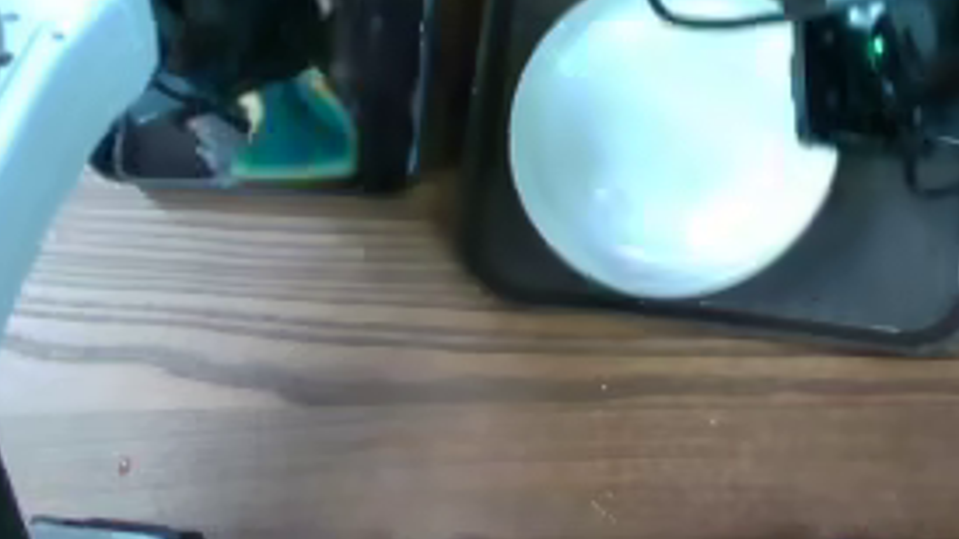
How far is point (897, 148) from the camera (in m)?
0.780
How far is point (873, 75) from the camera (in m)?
0.762
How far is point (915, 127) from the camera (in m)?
0.767
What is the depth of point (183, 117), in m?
0.788
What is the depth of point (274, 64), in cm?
76.2
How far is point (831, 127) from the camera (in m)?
0.767
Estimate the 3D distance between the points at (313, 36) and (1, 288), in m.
0.290
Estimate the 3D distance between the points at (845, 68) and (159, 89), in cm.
33.1
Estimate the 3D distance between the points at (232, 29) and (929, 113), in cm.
32.3
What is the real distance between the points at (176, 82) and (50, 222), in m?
0.240
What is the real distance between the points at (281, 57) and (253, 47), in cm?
1.6
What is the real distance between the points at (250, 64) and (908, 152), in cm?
32.2
